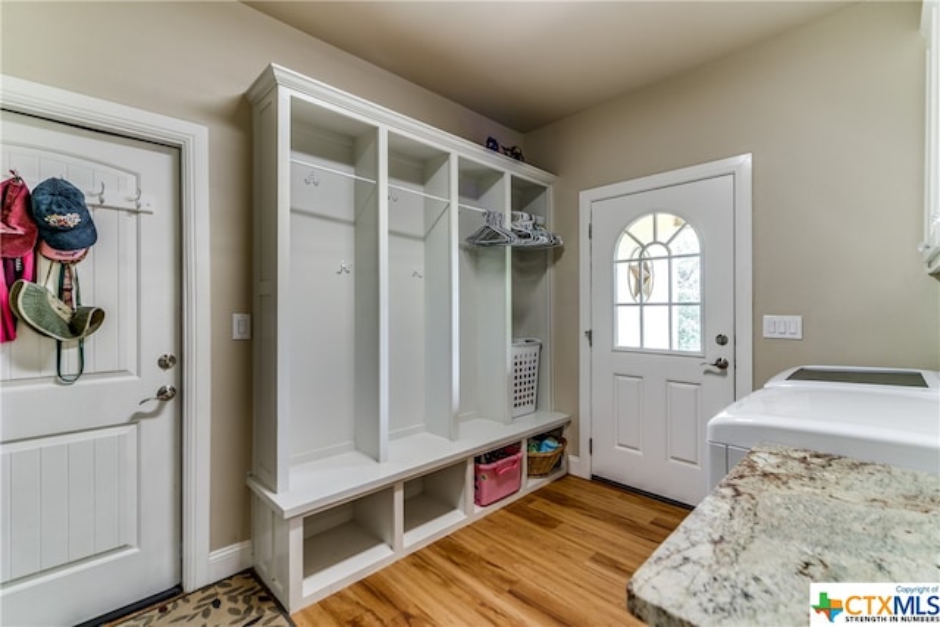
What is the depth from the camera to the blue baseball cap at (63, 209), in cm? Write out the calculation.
Edge pixels: (62, 178), (62, 251)
Actual size across the line of sight ≈ 27.1 cm
Size in pixels = 251 - 178 = 73 px
Focal length ≈ 410 px
Depth = focal length * actual size / size in pixels = 410 * 27.1 / 73 = 152.2 cm
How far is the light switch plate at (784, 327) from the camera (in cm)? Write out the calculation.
Edge pixels: (762, 327), (802, 327)
Actual size across the line of sight ≈ 21.5 cm
Size in pixels = 802 - 762 = 40 px
Depth = focal length * actual size / size in pixels = 410 * 21.5 / 40 = 220.4 cm
